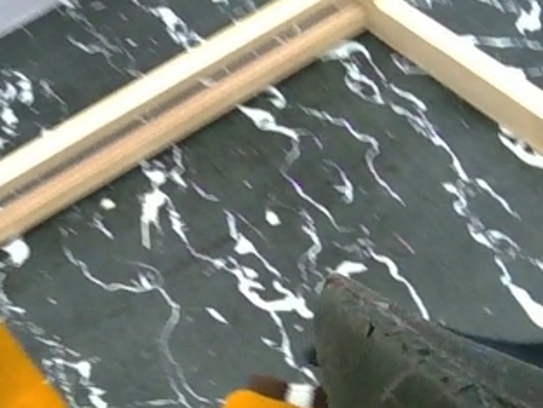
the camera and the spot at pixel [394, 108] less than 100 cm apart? Yes
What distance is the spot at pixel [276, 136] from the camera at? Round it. 42 cm
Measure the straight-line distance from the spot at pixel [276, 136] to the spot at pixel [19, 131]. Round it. 16 cm
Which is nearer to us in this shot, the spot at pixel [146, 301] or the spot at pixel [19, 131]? The spot at pixel [146, 301]
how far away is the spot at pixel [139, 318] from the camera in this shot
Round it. 36 cm
